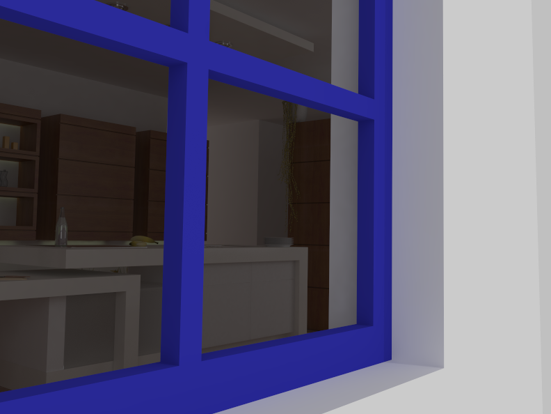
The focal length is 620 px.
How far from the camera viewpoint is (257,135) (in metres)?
8.68

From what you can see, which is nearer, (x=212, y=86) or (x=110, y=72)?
(x=110, y=72)

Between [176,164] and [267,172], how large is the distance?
8.18m

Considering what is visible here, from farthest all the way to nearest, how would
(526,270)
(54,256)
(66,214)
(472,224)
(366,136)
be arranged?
(66,214) > (54,256) > (526,270) > (472,224) > (366,136)

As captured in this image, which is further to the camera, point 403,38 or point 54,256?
point 54,256

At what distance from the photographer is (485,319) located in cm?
104

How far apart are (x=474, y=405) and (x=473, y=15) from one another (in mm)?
633

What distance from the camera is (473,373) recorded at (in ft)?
3.25

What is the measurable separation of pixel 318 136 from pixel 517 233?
189 inches

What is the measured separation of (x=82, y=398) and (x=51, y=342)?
118 inches

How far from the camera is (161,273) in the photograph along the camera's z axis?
4.23 metres

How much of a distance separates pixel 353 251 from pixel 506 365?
14.5 inches

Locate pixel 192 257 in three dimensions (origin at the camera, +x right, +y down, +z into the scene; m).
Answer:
(-0.09, 0.05, 0.63)

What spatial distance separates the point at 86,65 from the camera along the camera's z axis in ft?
19.4

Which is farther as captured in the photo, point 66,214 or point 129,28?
point 66,214

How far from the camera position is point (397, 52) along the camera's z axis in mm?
973

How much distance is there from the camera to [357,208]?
101 centimetres

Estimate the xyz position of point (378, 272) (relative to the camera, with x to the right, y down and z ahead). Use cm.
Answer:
(15, 10, 93)

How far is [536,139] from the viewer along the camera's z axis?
128cm

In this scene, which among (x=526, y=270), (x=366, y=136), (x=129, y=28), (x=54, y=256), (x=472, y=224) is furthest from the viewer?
(x=54, y=256)

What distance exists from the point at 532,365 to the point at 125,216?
556 centimetres

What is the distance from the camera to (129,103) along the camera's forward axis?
6903 millimetres

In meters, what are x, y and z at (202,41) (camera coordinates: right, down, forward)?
(-0.08, -0.17, 0.65)
